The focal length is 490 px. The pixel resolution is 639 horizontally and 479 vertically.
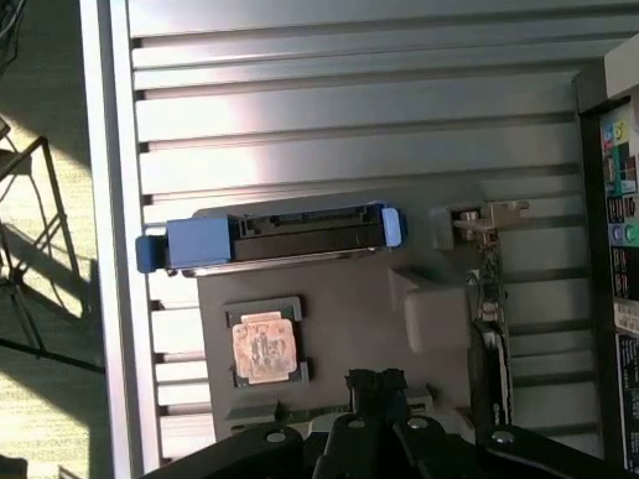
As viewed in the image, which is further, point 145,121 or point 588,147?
point 145,121

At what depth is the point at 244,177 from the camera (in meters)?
0.37

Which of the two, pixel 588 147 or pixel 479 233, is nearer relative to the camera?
pixel 479 233

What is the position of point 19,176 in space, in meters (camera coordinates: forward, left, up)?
(1.233, 0.742, 0.157)

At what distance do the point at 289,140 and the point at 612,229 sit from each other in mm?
244

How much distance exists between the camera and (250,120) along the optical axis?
0.37 m

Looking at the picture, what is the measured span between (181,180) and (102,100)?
0.09 metres

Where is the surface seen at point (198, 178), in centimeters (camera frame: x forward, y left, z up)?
(37.0, 9.0, 4.6)

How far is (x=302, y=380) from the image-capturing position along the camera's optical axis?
0.35 metres

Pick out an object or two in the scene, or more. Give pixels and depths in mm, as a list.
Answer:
- holder (360, 305): 359 mm

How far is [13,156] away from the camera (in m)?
1.23

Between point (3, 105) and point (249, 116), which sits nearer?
point (249, 116)

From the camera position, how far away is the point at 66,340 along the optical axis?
1237 mm

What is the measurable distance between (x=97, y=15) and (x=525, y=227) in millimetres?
361

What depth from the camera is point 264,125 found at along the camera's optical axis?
1.206ft

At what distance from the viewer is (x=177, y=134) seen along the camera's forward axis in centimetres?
37.1

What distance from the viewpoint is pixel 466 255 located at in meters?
0.35
